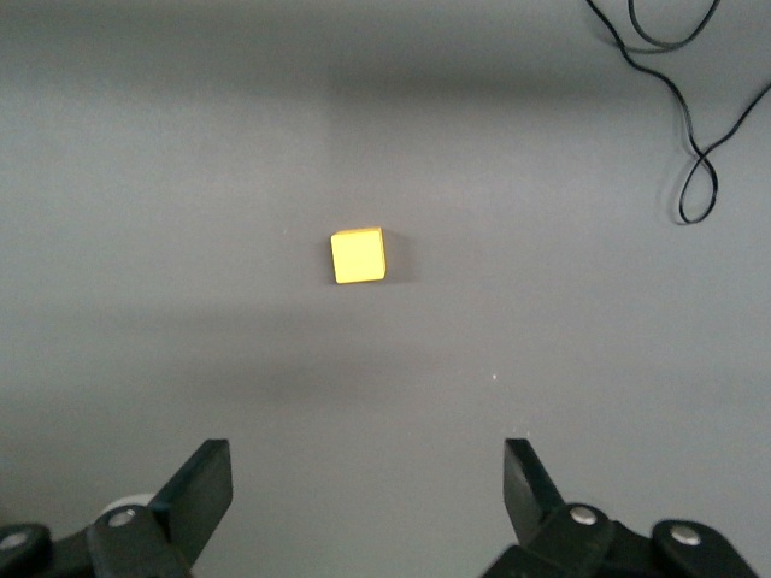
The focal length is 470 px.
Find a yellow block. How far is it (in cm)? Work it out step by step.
Pixel: (357, 247)
Edge pixels: (332, 258), (383, 252)
Apparent span = sqrt((383 - 332)**2 + (258 - 252)**2) = 51 px
Real span ~ 5.2 cm
Depth = focal length * real span / apparent span = 470 * 5.2 / 51 = 47.9 cm
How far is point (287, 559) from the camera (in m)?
0.616
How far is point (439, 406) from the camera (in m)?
0.566
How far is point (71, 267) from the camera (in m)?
0.545
